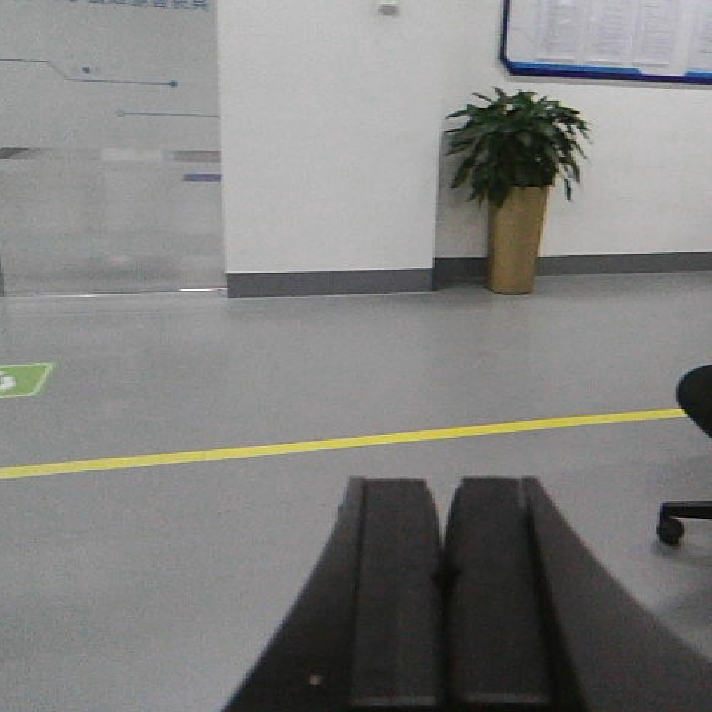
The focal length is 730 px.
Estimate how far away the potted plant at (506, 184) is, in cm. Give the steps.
Real span ≈ 84.8 cm
Edge pixels: (488, 269), (526, 92)
Span in pixels = √((526 - 488)² + (269 - 92)²) = 181 px
Distance from the camera = focal length · real span / span in pixels = 730 · 84.8 / 181 = 342.0 cm
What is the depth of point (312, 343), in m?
2.803
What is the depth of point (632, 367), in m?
2.744
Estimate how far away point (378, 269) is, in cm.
345.0
